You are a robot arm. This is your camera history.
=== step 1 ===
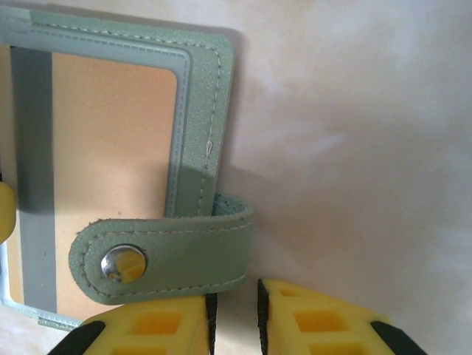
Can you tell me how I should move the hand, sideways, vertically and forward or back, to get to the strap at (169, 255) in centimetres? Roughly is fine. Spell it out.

two centimetres to the left, three centimetres up, one centimetre back

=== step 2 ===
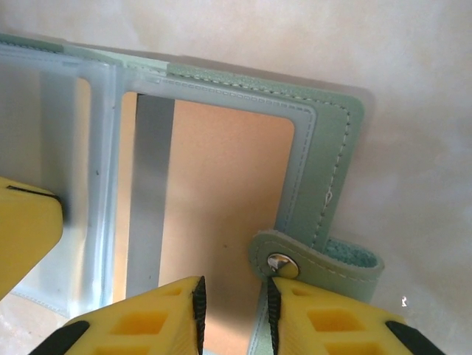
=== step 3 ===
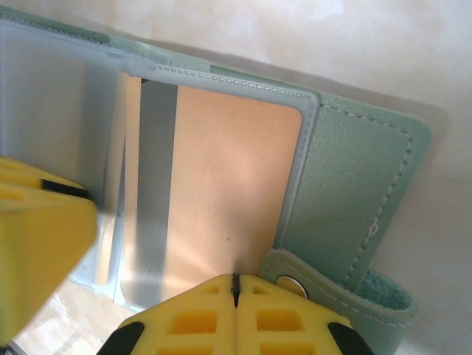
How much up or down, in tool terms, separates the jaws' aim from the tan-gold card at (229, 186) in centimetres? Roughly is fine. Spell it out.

three centimetres up

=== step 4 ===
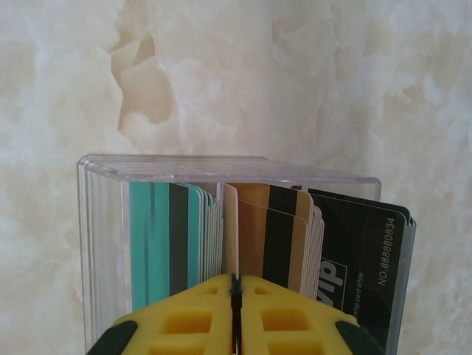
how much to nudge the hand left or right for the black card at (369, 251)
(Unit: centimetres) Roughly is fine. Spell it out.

five centimetres to the right

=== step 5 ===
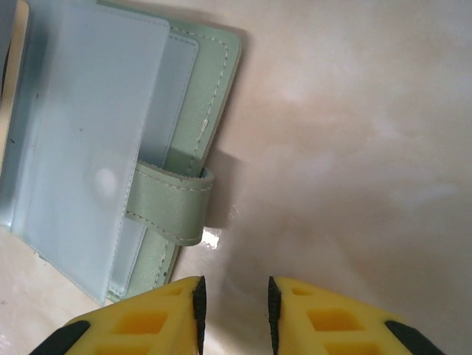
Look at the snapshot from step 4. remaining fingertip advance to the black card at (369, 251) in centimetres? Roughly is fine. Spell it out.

two centimetres

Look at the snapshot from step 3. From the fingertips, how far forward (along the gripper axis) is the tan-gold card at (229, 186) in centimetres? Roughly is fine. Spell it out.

one centimetre

